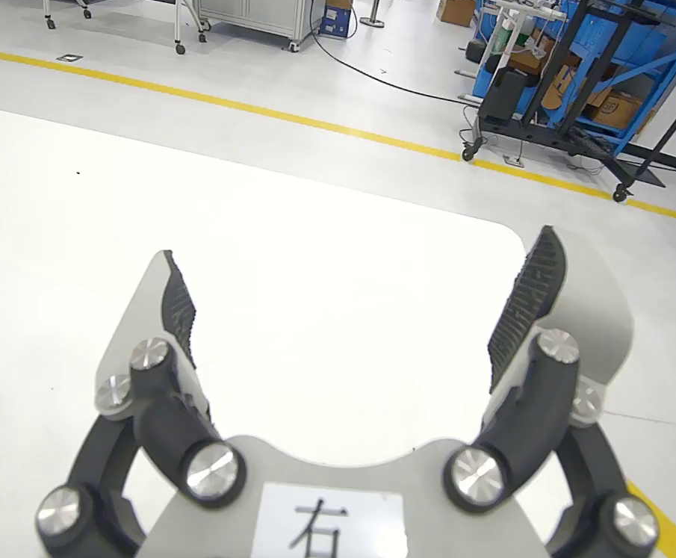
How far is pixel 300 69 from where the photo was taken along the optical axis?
2.604 m

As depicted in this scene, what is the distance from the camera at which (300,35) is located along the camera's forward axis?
282.5 centimetres

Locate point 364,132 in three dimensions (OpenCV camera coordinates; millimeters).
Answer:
(173, -906, 2088)

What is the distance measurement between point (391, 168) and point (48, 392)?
182.8cm

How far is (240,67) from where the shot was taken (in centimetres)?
243.4

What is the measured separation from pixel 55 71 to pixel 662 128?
4.318 metres

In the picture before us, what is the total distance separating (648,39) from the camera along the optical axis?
2.041 meters

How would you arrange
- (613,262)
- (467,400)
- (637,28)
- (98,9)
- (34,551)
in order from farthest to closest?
(98,9)
(637,28)
(613,262)
(467,400)
(34,551)

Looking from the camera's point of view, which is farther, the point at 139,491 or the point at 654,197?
the point at 654,197

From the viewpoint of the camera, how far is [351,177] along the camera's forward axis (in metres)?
1.760

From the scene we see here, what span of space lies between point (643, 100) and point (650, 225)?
46.50 inches

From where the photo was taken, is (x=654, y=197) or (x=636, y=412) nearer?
(x=636, y=412)

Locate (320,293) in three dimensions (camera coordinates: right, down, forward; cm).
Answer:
(-1.7, 1.2, 37.4)

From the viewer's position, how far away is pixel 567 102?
2.324m

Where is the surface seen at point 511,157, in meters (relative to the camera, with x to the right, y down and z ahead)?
(1.107, -0.771, 2.158)

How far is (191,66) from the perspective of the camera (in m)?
2.334

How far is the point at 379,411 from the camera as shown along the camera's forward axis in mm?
311

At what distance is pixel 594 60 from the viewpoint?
7.002 ft

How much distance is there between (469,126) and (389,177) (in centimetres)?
102.0

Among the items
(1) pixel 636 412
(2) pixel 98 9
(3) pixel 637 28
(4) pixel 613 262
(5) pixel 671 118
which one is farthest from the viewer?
(2) pixel 98 9

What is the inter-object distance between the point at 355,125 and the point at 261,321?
6.783 feet

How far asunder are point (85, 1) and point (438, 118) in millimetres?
3237

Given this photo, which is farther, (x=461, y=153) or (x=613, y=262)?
(x=461, y=153)
